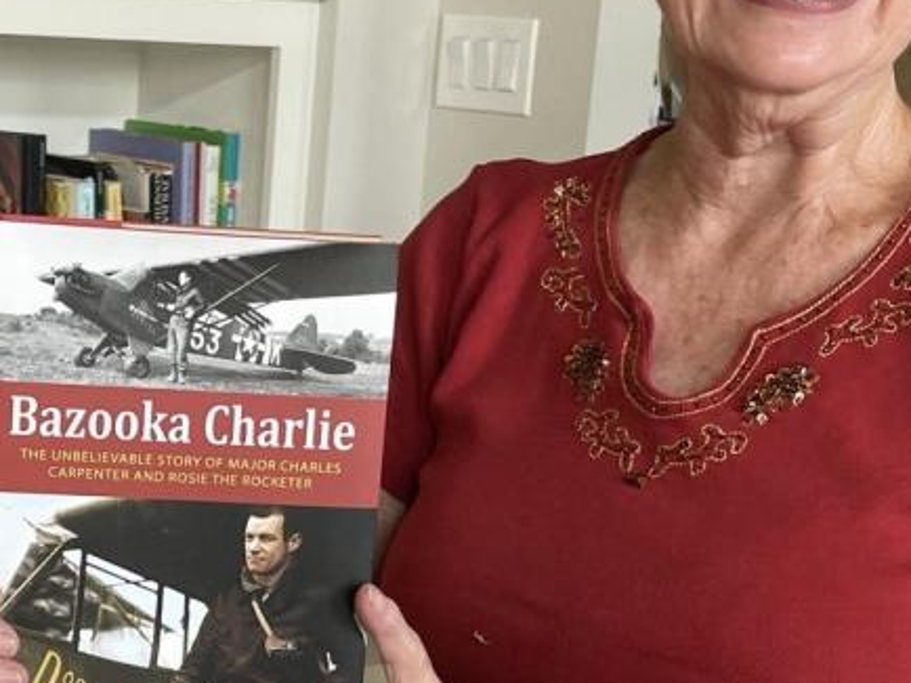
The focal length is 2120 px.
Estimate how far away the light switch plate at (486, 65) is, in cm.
278.5
